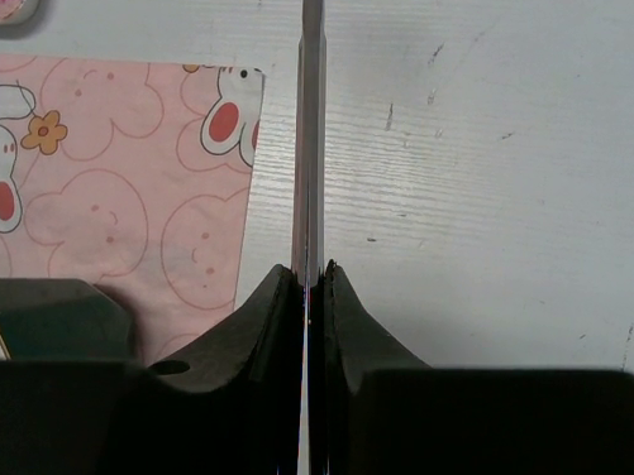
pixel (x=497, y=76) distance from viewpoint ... 26 centimeters
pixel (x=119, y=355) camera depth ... 26 centimeters
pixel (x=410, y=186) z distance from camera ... 27 centimeters
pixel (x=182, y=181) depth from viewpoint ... 28 centimeters
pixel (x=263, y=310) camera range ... 11 centimeters
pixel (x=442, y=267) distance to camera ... 26 centimeters
